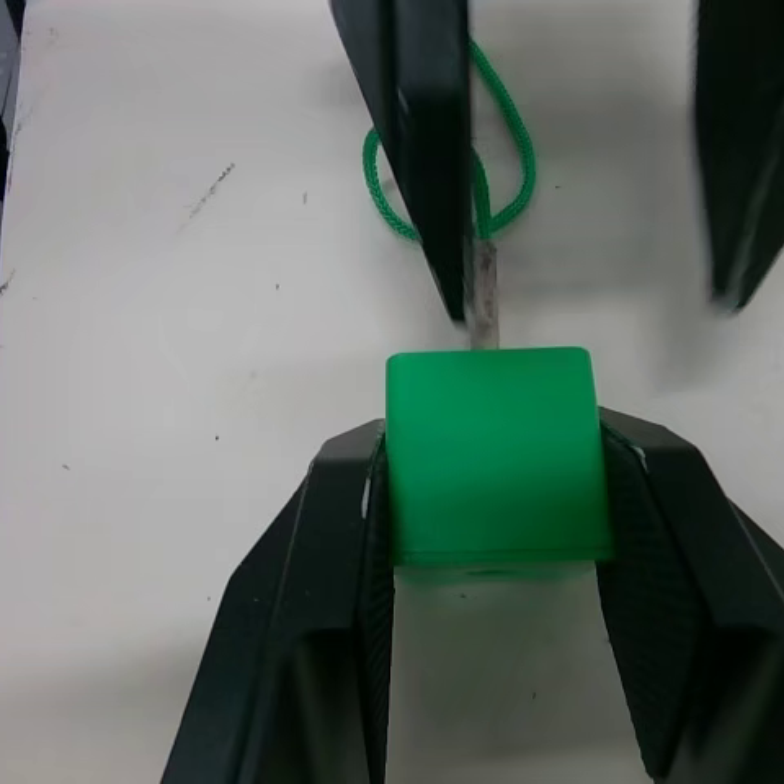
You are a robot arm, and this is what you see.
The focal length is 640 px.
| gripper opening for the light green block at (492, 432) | 0.027 m. |
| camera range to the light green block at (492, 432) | 0.082 m. |
